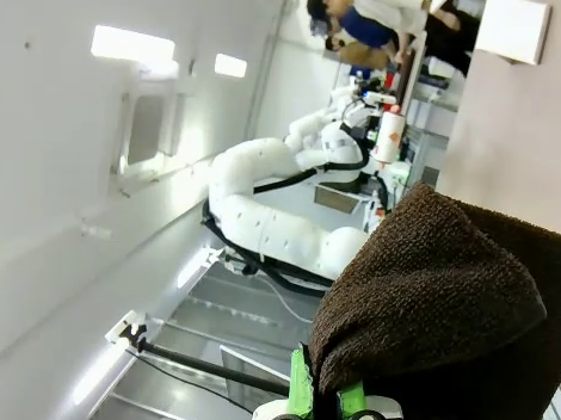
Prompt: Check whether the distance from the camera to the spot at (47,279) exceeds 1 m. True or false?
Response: True.

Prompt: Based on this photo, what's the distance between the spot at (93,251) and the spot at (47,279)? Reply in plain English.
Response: Straight-line distance, the spot at (93,251) to the spot at (47,279): 0.50 m.

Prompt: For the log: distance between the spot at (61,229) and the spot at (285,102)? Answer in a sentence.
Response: The Euclidean distance from the spot at (61,229) to the spot at (285,102) measures 3.70 m.

